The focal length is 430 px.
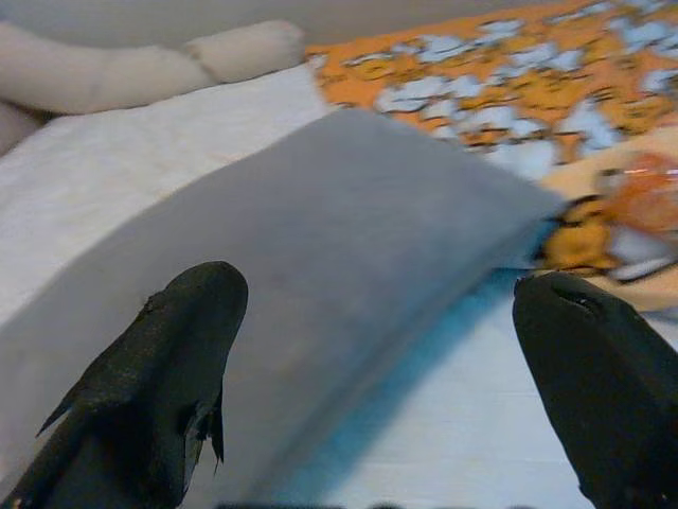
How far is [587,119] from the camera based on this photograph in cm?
58.0

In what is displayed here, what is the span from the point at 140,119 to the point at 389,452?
875 millimetres

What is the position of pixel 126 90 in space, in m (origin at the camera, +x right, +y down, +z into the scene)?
(-0.485, -0.367, 0.981)

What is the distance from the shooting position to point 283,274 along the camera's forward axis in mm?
250

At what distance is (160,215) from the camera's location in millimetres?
302

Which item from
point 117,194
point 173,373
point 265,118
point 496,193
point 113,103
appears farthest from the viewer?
point 113,103

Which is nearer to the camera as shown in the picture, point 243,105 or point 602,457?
point 602,457

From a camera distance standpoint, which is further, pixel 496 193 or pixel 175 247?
pixel 496 193

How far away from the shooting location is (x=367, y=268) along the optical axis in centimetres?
26.0

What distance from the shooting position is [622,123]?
555 millimetres

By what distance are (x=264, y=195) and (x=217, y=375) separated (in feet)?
0.712

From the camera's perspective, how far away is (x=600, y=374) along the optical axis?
7.1cm

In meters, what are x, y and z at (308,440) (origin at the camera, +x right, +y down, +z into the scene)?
(-0.019, 0.105, 0.247)

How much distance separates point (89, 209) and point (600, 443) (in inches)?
28.06

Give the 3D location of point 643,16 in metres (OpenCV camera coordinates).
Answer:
(0.606, -0.477, 0.880)

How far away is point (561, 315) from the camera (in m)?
0.083

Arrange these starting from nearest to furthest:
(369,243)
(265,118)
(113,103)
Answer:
(369,243)
(265,118)
(113,103)

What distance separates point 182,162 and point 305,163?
18.61 inches

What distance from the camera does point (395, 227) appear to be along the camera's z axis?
0.280 meters

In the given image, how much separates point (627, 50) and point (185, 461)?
950mm

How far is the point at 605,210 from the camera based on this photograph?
343 millimetres

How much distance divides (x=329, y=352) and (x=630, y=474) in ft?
0.590

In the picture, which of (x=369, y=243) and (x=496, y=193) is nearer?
(x=369, y=243)
